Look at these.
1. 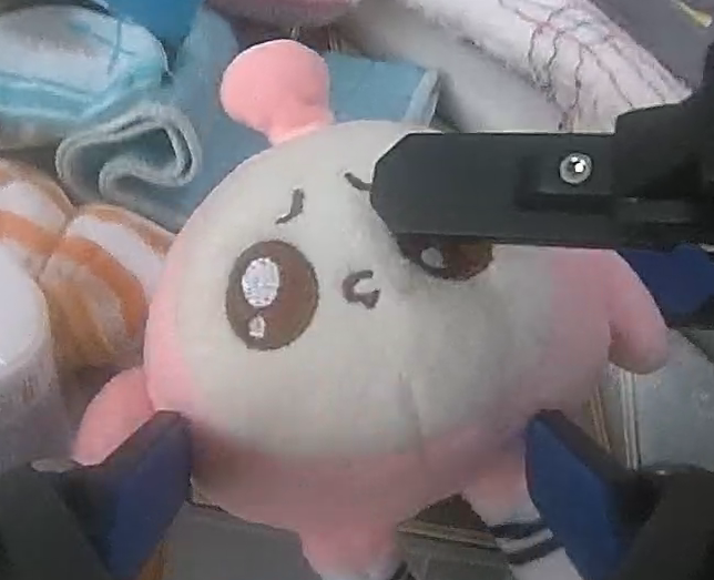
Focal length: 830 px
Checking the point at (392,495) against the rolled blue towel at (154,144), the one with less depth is the point at (392,495).
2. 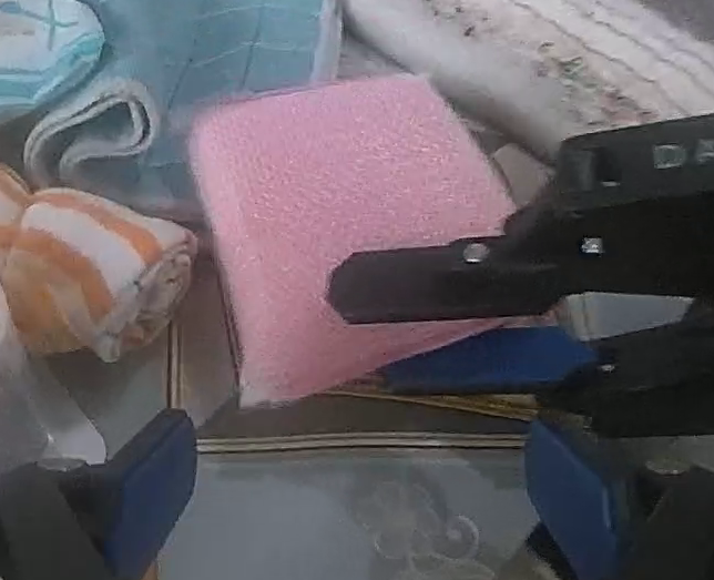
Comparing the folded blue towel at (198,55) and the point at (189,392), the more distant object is the folded blue towel at (198,55).
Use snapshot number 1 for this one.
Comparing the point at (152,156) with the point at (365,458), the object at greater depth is the point at (152,156).
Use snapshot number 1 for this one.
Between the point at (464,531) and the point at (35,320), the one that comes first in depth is the point at (35,320).
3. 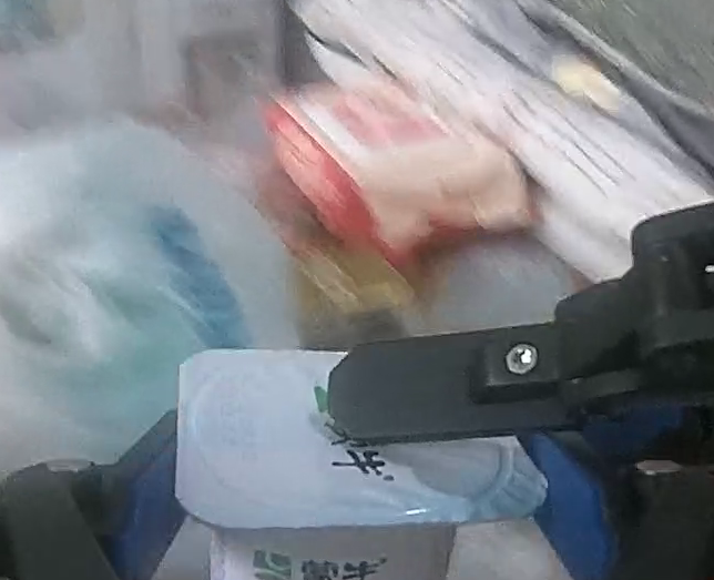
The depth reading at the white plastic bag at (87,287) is 28.0 centimeters.
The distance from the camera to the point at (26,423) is 24.0 centimeters.
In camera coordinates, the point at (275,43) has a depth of 173.3 centimeters.
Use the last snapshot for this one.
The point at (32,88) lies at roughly 172.2 centimeters from the camera.
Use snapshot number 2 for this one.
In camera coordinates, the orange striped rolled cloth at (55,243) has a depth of 20.4 centimeters.
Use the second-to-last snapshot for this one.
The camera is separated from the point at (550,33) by 30.3 centimeters.
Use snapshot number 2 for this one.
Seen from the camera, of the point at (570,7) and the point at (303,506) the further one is the point at (570,7).
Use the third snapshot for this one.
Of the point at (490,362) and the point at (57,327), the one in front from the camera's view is the point at (490,362).
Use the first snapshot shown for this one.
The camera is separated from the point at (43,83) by 22.6 centimeters.
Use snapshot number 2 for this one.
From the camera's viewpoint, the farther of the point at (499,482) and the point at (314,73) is the point at (314,73).
